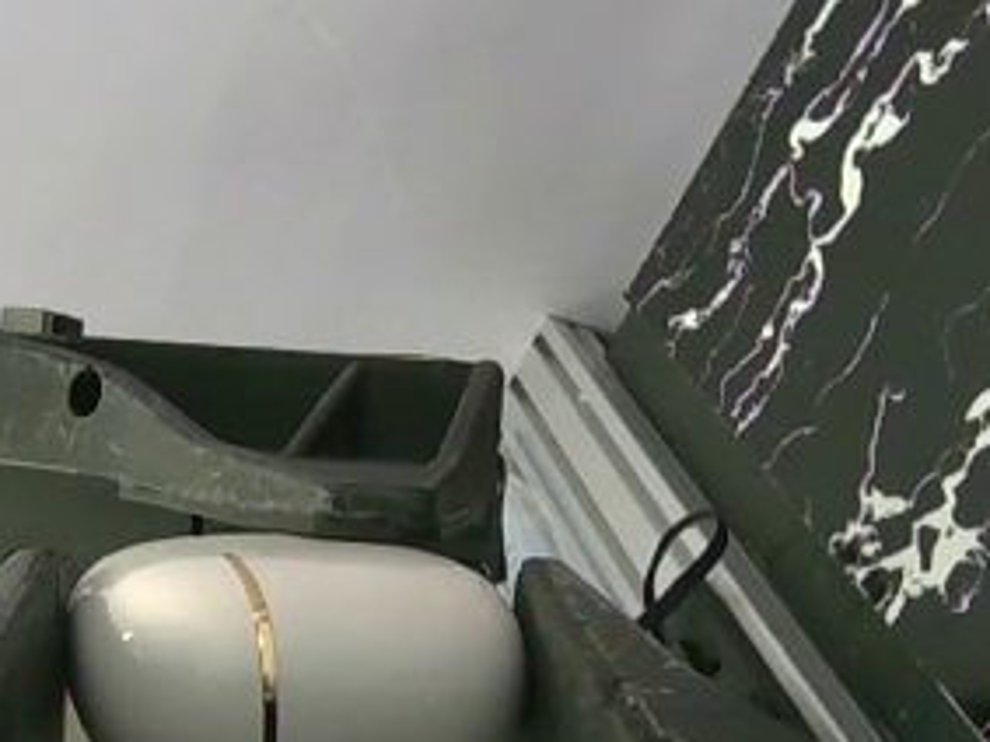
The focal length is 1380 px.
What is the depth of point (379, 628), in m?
0.12
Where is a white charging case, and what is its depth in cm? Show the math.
Position in the image: (250, 666)
Edge pixels: (71, 670), (522, 670)
Size in pixels = 522 - 71 = 451 px
Physical size ≈ 4.2 cm
Distance from the camera = focal length × physical size / size in pixels = 1380 × 4.2 / 451 = 12.9 cm
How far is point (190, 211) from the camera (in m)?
0.70
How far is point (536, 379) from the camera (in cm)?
76.8
